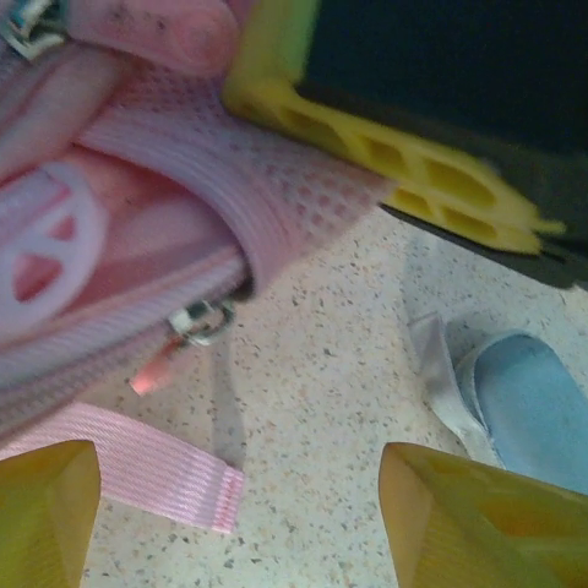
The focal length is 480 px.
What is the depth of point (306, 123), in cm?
7.3
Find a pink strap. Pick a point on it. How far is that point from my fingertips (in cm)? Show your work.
Where the fingertips would meet: at (238, 468), depth: about 9.3 cm
Pink strap: at (170, 472), depth: about 19.8 cm
Forward = object depth - fingertip depth = 19.8 - 9.3 = 10.5 cm
Right of the fingertips: about -2.6 cm
Down from the fingertips: about 4.0 cm
Distance = sqrt(forward^2 + right^2 + down^2) = sqrt(10.5^2 + (-2.6)^2 + 4.0^2) = 11.5 cm
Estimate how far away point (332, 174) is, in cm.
7.7
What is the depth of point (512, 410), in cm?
22.9
